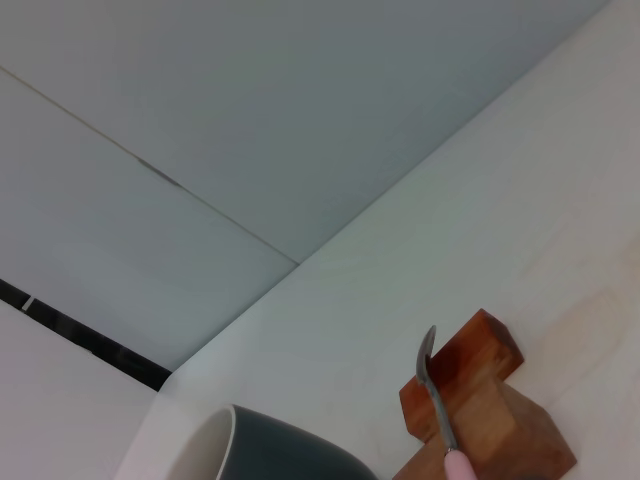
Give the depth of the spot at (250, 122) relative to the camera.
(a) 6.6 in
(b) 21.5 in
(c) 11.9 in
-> b
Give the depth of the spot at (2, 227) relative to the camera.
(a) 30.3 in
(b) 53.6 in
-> a
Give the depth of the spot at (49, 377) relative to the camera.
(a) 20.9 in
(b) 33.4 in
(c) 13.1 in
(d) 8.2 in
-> b
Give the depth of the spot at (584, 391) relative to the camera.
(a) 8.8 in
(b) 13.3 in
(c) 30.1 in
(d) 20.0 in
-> a
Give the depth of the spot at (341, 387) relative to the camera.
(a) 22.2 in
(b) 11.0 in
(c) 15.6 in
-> c
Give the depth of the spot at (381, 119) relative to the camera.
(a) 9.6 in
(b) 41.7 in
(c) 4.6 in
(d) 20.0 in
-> d
